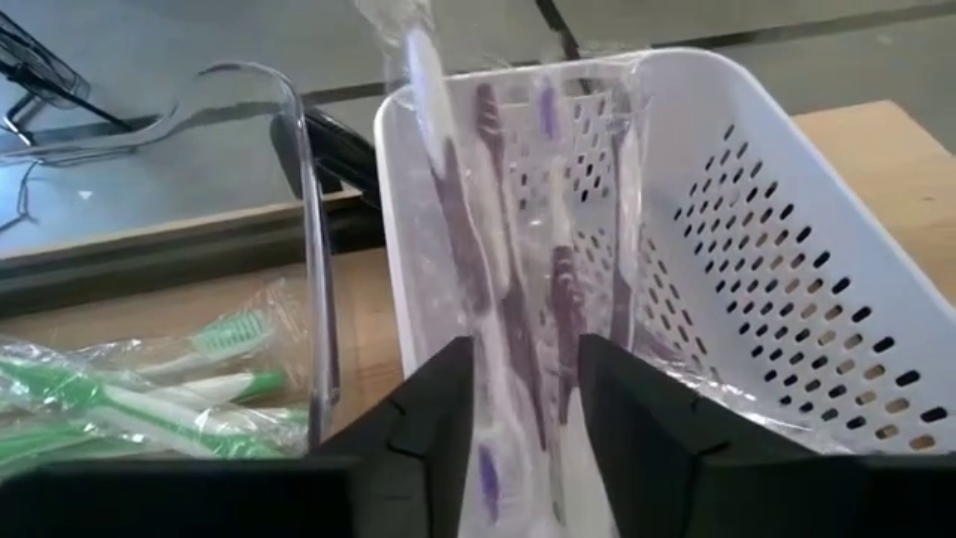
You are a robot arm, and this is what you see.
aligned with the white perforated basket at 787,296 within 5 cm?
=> no
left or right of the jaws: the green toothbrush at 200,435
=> left
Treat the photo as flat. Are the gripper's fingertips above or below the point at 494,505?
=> above
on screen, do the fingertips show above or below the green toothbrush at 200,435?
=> above
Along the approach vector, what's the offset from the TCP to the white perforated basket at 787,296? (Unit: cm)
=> 7.3 cm
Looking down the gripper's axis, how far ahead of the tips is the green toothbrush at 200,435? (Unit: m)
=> 0.041 m
